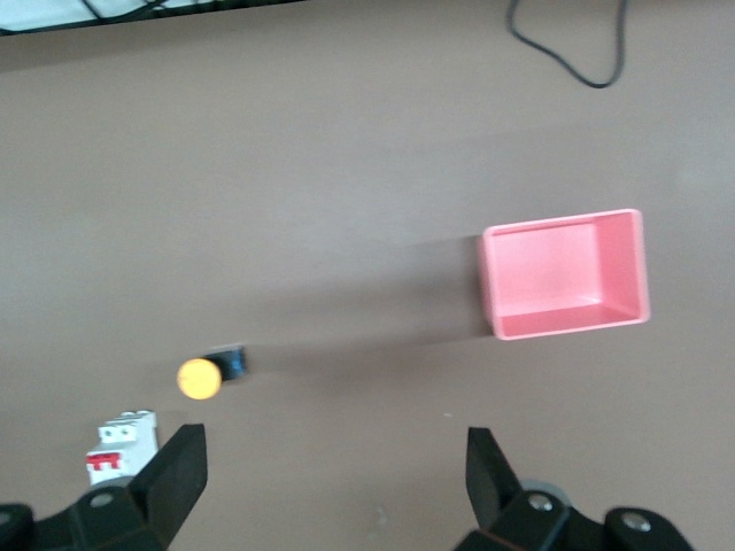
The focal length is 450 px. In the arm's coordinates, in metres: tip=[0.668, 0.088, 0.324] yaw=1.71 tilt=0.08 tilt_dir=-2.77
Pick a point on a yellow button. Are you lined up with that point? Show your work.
Yellow button: at (200, 378)
Spot straight below the gripper: (363, 319)
Offset right in the picture ≈ -0.152 m
Offset up in the picture ≈ -0.043 m
Picture right, in the arm's axes = (cos(yaw), sin(yaw)) = (cos(1.71), sin(1.71)) = (-0.139, 0.990)
Picture up, in the arm's axes = (-sin(yaw), cos(yaw)) = (-0.990, -0.139)
Move = offset right × picture right + offset up × picture up = -0.152 × (-0.139, 0.990) + (-0.043) × (-0.990, -0.139) = (0.064, -0.145) m
New position = tip + move = (0.668, 0.088) + (0.064, -0.145) = (0.732, -0.057) m
Distance to move = √(0.064² + (-0.145)²) = 0.158 m
Lined up (within 0.02 m)? 0.158 ≥ 0.02, so no
